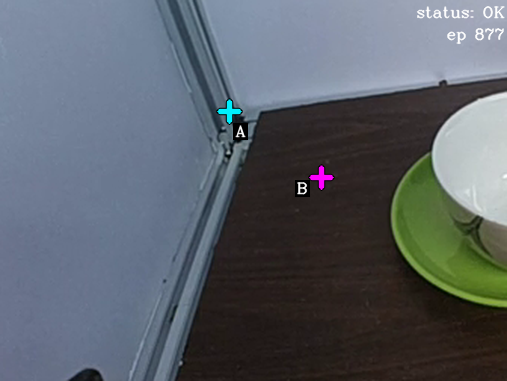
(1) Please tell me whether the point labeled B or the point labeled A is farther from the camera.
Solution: point labeled A
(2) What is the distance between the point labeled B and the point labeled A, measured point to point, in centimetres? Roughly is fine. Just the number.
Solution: 17
